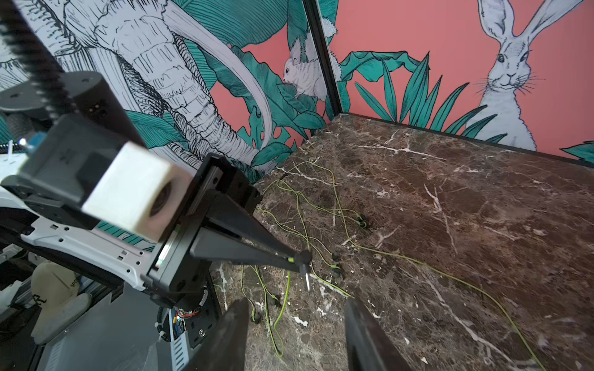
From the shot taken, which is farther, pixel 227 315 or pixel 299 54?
pixel 299 54

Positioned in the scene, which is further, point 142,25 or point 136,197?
point 142,25

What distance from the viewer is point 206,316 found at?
47.7 cm

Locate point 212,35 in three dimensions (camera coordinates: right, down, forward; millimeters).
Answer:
(-226, -401, 576)

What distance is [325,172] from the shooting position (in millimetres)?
655

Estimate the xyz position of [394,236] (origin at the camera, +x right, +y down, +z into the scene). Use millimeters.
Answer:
(211, 90, 436)

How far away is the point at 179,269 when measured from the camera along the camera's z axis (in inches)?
5.64

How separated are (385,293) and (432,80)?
1.673 feet

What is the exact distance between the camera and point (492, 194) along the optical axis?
0.41m

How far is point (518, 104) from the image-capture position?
1.439 ft

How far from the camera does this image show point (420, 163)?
531mm

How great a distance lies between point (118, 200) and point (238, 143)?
68.3 centimetres

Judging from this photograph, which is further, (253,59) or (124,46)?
(253,59)

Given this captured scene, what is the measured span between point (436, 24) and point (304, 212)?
511 millimetres

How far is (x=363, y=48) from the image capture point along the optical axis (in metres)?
0.64

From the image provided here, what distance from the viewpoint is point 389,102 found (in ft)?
2.23

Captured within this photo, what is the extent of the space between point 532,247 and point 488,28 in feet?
1.28
